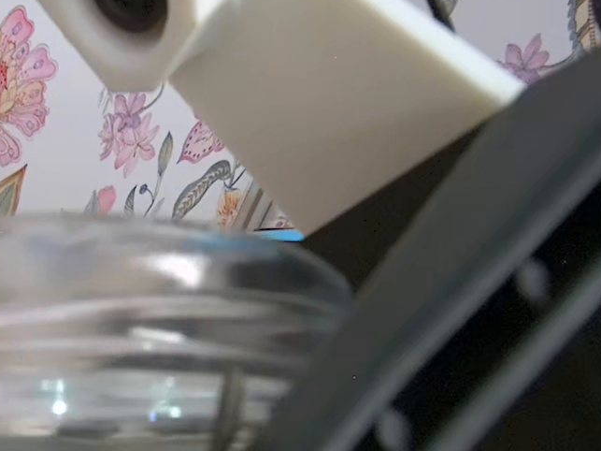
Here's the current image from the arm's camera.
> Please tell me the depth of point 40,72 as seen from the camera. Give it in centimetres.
About 52.4 centimetres.
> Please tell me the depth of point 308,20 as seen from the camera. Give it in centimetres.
About 10.6 centimetres.
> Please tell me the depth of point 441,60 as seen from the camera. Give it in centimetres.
About 10.4 centimetres.
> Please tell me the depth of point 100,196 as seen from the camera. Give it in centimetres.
About 66.5 centimetres.
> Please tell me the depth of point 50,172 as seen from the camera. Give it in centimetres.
About 58.6 centimetres.
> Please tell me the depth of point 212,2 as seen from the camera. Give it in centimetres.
About 10.3 centimetres.
